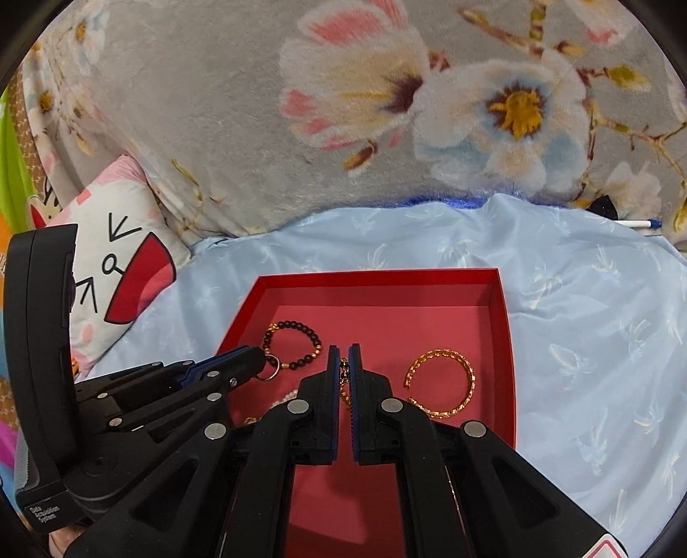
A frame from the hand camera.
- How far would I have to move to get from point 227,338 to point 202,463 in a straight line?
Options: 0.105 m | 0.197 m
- 0.197 m
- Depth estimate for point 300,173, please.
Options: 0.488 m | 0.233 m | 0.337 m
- 0.337 m
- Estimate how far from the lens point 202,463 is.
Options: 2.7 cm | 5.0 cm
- 5.0 cm
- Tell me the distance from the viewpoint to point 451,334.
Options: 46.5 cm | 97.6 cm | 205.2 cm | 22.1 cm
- 22.1 cm
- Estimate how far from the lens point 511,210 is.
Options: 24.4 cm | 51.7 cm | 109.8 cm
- 24.4 cm
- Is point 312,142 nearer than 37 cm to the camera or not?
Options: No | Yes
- Yes
